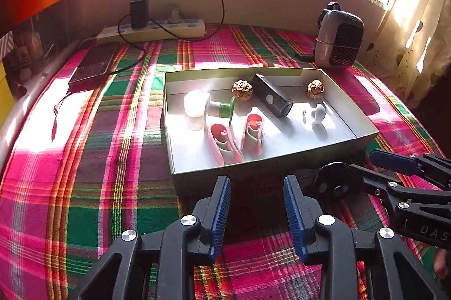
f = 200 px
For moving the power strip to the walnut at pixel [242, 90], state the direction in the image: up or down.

down

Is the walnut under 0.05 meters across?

Yep

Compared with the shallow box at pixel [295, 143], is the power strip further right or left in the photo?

left

